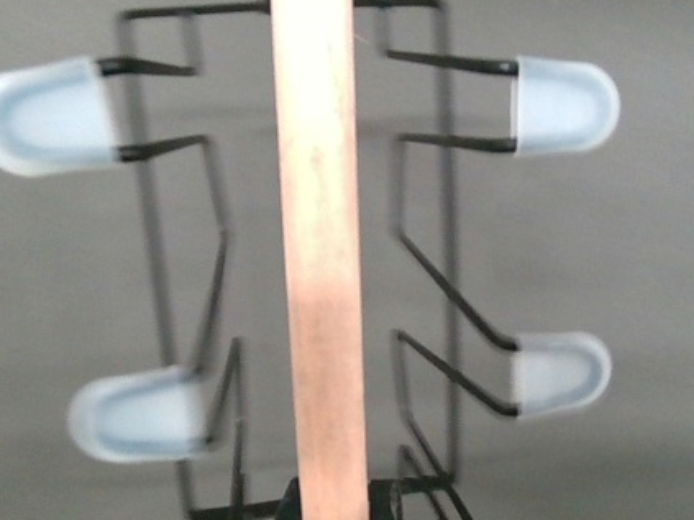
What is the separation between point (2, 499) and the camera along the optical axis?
429mm

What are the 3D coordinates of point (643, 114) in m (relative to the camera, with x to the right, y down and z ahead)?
(0.204, -0.100, 0.430)

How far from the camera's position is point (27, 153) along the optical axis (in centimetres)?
12.6

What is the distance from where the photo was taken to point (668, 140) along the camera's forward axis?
433mm

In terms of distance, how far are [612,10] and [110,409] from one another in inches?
16.18

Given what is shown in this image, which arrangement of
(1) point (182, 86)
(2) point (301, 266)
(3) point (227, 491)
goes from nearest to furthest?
(2) point (301, 266), (1) point (182, 86), (3) point (227, 491)

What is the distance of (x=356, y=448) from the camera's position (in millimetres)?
123

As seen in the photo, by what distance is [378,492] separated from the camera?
148 mm

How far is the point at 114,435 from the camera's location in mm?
143

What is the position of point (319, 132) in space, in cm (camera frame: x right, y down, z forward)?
(-0.5, -2.2, 11.3)

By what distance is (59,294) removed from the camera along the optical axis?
416 millimetres

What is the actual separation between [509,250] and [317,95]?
343 millimetres

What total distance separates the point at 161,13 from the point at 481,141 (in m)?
0.21

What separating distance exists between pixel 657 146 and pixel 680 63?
5.7cm

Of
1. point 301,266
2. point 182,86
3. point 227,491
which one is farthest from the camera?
point 227,491

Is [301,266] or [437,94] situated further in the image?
[437,94]

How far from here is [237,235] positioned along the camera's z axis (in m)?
0.42

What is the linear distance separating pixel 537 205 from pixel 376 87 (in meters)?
0.13

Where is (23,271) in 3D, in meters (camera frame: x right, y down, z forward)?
(-0.204, 0.008, 0.413)

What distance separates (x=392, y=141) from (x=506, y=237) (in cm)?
10.0

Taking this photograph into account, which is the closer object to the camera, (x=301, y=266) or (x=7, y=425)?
(x=301, y=266)

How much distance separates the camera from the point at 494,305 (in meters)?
0.44

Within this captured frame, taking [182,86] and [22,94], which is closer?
[22,94]
